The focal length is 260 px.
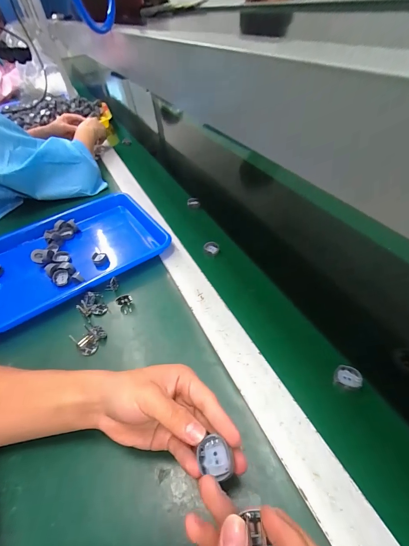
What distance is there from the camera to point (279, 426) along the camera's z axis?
0.934 feet

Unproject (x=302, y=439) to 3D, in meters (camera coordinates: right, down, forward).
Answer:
(0.102, 0.174, 0.274)

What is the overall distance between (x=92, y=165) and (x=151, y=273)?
405 millimetres

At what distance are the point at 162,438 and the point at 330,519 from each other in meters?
0.17

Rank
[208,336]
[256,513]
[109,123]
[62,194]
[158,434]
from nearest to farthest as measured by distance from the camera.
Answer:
[256,513], [158,434], [208,336], [62,194], [109,123]

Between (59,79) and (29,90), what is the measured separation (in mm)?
184

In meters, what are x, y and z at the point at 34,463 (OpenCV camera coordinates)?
(-0.183, 0.205, 0.282)

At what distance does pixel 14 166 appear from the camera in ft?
1.90

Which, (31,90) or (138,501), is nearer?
(138,501)

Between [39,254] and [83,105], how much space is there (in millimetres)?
1022

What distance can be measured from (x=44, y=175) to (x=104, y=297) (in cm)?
39.4

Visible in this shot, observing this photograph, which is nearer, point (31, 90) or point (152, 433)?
point (152, 433)

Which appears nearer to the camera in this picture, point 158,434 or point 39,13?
point 158,434

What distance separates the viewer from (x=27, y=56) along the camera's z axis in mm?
702

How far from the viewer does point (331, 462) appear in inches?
10.22

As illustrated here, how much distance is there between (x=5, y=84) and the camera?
5.421 feet

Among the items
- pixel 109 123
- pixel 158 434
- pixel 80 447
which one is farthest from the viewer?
pixel 109 123

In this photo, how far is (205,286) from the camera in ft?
1.41

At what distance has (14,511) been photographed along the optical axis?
0.842ft

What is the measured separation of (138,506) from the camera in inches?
9.89

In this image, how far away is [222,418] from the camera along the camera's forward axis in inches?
8.31

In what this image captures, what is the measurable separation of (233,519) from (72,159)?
72.4cm

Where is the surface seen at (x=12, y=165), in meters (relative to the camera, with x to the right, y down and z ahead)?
(-0.423, -0.236, 0.576)
